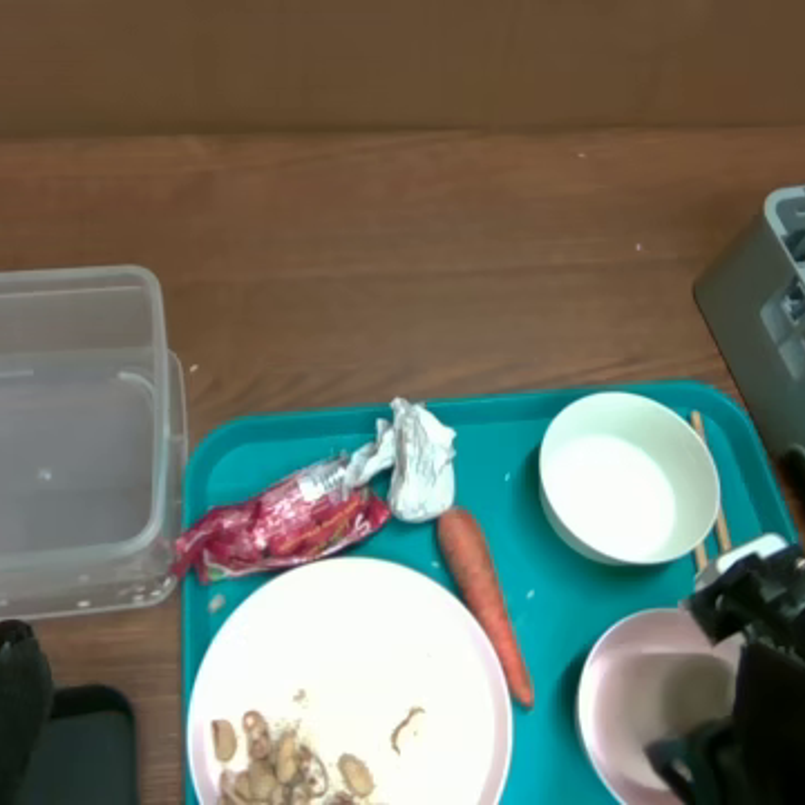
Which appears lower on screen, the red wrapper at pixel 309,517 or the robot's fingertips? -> the robot's fingertips
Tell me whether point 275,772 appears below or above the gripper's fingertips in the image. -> below
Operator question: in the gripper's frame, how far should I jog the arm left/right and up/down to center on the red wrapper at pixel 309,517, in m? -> 0.054m left, then 0.201m down
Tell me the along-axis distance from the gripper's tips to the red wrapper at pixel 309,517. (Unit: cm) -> 32.1cm
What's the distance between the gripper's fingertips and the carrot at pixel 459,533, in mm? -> 378mm
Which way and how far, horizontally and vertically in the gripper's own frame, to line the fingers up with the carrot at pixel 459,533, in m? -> 0.042m right, then 0.208m down
